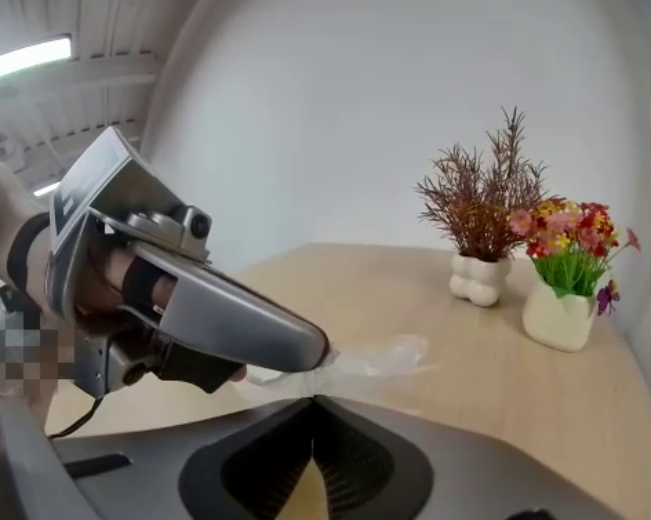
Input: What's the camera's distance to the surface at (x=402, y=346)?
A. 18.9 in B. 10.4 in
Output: B.
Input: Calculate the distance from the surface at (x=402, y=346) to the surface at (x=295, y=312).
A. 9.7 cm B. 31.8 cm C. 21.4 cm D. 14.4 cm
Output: C.
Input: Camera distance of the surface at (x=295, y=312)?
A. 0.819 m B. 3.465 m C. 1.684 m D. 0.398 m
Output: D.
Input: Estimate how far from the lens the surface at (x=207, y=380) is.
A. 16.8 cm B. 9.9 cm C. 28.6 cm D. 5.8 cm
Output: B.
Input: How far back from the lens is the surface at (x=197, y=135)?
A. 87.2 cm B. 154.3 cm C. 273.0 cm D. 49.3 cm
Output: B.
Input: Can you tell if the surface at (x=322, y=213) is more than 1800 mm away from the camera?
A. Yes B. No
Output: B.
